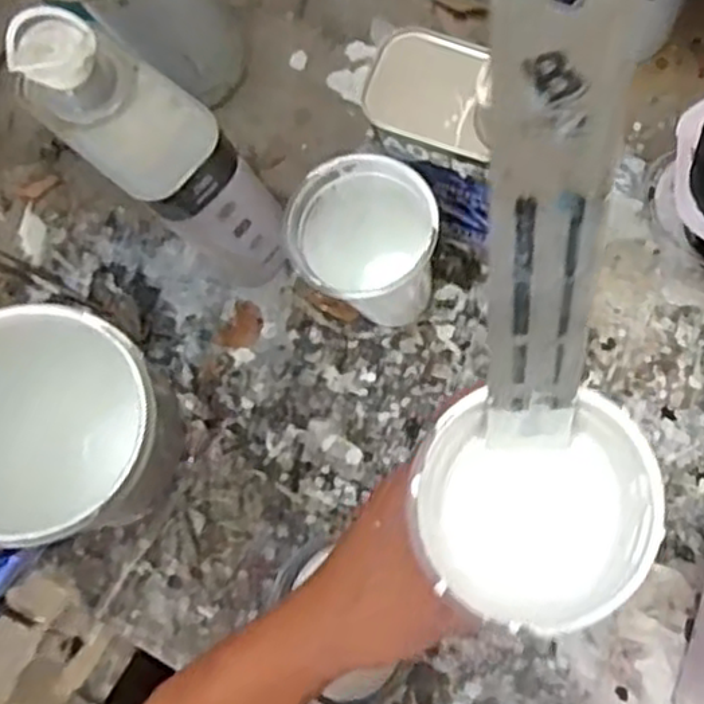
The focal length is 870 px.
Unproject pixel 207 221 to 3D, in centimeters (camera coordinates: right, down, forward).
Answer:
(-8.0, -7.8, 52.4)

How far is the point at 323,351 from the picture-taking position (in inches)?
24.58

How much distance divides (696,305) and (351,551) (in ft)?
1.091

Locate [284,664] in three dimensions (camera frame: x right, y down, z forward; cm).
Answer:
(-2.4, 12.5, 37.1)

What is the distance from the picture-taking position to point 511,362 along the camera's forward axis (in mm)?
284

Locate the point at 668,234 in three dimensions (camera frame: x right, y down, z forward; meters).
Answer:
(0.227, -0.084, 0.588)

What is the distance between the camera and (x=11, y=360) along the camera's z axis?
43.0 centimetres

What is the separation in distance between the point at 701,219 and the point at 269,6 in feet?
1.250

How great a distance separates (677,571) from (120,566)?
1.202ft

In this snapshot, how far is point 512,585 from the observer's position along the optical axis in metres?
0.336

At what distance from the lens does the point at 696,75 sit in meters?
0.613

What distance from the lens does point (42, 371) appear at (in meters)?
0.452

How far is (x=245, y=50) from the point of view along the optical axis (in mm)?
681

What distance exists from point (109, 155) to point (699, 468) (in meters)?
0.410

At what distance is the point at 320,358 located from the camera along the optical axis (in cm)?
62.3

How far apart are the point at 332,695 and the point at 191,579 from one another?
0.128 meters

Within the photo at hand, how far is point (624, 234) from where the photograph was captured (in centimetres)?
59.5

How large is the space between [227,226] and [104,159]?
3.26 inches
